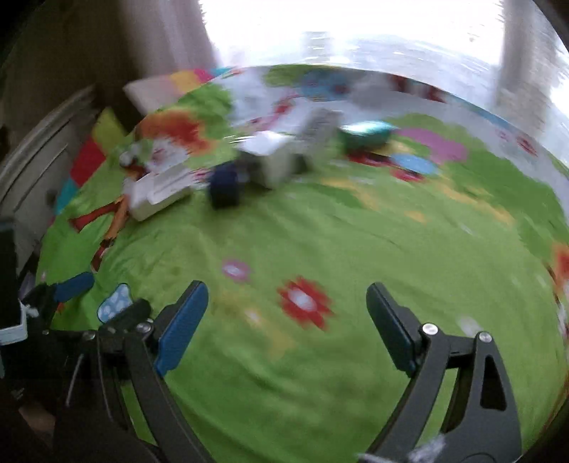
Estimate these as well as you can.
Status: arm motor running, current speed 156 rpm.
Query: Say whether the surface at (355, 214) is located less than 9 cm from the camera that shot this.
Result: No.
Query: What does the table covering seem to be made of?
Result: It seems to be made of printed fabric.
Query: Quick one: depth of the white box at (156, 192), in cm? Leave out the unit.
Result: 21
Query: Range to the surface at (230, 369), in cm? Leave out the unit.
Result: 11
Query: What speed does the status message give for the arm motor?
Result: The arm motor's speed is given as 156 rpm.
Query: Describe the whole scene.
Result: A table is covered with a green cloth with a colourful floral pattern. Several small box-like objects, mostly white with a dark blue one and a green one, sit together towards the far side. Black gripper fingers reach in from the bottom of the view, and bright light comes in from behind.
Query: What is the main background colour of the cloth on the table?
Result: Bright green
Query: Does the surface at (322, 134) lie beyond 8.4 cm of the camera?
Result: Yes.
